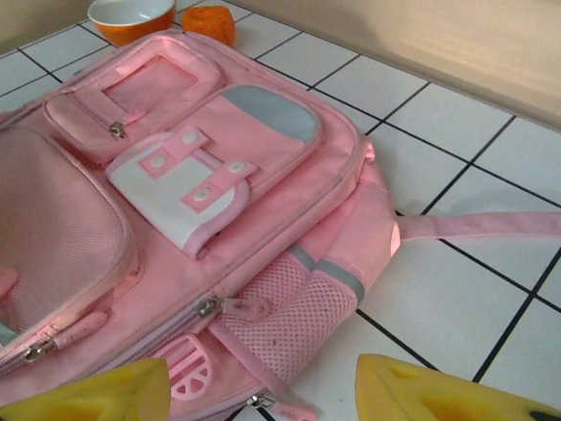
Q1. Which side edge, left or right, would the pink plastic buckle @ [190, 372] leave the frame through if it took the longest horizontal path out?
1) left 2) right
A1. 2)

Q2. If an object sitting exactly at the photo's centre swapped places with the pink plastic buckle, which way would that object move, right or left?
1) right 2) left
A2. 2)

